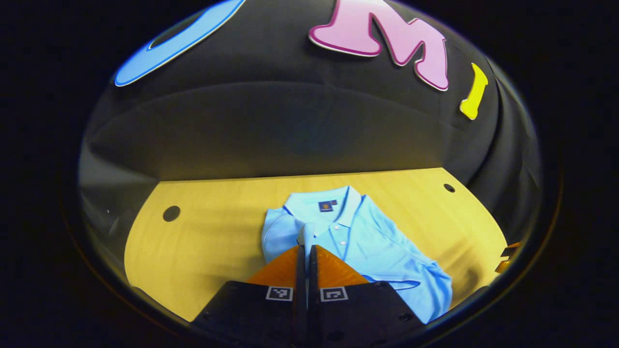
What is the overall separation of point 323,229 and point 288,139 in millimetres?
197

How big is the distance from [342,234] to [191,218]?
317 mm

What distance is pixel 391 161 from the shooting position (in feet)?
1.217

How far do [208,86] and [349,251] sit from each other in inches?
14.50

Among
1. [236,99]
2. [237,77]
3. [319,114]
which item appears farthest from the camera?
[319,114]

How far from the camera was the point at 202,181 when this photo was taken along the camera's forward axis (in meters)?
0.353

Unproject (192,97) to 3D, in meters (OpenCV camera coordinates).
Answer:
(-0.179, -0.140, 0.155)

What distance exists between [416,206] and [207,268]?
1.473ft

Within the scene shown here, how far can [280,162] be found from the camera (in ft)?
1.038

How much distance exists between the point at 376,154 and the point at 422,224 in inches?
8.27

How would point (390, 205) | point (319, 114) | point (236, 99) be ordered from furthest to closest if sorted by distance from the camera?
point (390, 205), point (319, 114), point (236, 99)

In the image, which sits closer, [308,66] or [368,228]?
[308,66]

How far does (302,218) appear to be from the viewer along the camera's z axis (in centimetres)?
29.0

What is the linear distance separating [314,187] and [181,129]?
1.040 feet

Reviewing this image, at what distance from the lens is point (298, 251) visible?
12.4 centimetres

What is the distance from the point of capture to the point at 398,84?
7.67 inches

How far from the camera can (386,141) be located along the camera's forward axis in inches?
11.93

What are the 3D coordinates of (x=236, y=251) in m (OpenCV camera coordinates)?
(-0.123, 0.143, 0.216)

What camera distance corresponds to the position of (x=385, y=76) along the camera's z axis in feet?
0.600

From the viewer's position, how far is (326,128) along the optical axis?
0.860 feet

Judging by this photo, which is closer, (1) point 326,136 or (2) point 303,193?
(1) point 326,136

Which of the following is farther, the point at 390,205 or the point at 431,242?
the point at 390,205

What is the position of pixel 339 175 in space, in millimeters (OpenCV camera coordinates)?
(80, -7, 394)
